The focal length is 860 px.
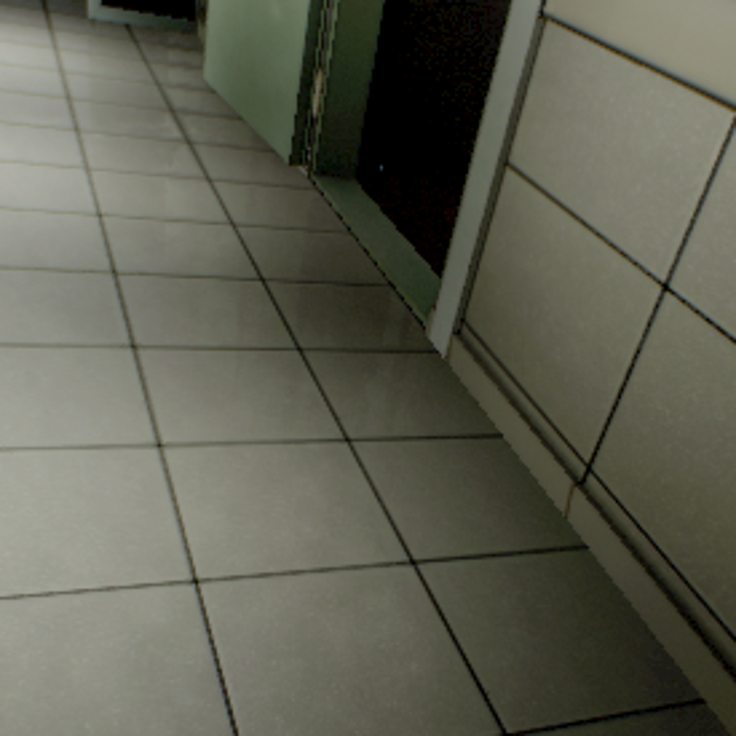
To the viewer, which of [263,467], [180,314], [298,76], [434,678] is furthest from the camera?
[298,76]

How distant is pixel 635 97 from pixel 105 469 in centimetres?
148

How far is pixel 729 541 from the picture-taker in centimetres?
170

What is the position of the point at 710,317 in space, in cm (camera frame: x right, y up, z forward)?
(71, 9, 180)

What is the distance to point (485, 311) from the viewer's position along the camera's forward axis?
2.67m

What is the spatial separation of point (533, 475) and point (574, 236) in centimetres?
63

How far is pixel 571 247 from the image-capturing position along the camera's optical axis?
2.27 m

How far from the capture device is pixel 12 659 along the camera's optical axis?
1.49m

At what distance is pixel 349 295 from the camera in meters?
3.18

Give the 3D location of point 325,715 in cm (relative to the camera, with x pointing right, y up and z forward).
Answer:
(-8, -65, 149)

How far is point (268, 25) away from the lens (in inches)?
173

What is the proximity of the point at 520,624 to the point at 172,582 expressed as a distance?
2.48 ft

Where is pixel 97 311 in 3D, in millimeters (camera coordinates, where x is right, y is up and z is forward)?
(-821, 145, 2707)

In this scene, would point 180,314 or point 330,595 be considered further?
point 180,314

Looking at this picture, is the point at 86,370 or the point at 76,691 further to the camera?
the point at 86,370

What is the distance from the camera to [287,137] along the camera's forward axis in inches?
167

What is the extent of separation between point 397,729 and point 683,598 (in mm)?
733

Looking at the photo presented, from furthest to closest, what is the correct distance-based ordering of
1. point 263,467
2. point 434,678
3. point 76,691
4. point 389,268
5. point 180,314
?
point 389,268, point 180,314, point 263,467, point 434,678, point 76,691

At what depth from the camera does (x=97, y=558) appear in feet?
5.77

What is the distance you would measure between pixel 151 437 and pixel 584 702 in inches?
48.3

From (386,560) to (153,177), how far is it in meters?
2.46

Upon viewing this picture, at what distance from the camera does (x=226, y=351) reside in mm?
2640
